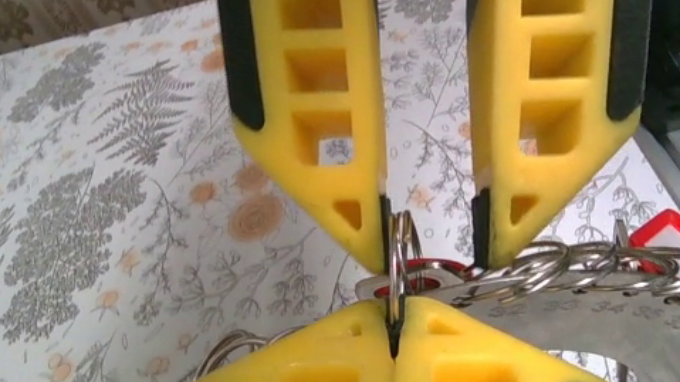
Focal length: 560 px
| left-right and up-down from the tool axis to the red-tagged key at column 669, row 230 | 7.9 centimetres right, 2.2 centimetres down. |
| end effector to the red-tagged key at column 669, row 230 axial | 5.7 centimetres. |
